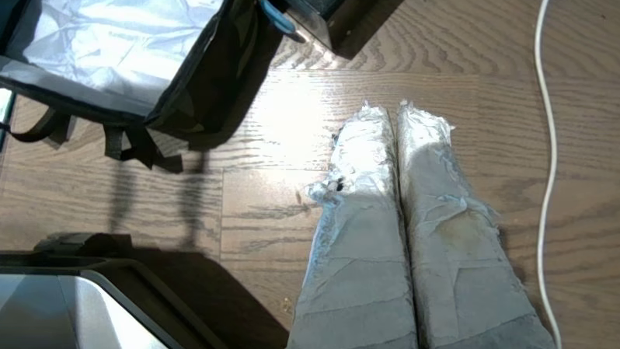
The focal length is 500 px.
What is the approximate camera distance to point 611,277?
24.71 inches

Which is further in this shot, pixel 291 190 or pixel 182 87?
pixel 291 190

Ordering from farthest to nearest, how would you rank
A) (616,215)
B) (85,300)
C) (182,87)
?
(616,215), (182,87), (85,300)

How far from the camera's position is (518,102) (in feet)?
2.066

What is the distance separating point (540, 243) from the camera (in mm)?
632

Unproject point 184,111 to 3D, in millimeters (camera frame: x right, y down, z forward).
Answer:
(-132, -67, 543)

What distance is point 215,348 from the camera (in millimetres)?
576

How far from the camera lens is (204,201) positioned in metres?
0.670

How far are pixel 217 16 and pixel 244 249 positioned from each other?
0.303 meters

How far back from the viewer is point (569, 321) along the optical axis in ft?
2.076

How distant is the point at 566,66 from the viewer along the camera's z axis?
62.2cm

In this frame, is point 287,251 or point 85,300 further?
point 287,251

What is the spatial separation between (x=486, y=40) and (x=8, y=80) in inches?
21.64

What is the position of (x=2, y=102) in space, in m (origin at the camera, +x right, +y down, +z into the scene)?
(-0.401, -0.094, 0.684)

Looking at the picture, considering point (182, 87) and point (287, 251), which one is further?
point (287, 251)

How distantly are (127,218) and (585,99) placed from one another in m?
0.617

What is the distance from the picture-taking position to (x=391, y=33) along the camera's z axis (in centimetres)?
64.5

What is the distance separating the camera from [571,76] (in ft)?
2.039

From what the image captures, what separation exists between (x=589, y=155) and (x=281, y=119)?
0.404m

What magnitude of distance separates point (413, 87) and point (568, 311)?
0.354 m

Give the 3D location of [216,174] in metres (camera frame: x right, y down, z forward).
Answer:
(-0.121, 0.000, 0.668)

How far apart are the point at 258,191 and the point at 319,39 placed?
0.211 meters

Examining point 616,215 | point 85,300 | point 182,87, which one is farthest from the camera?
point 616,215
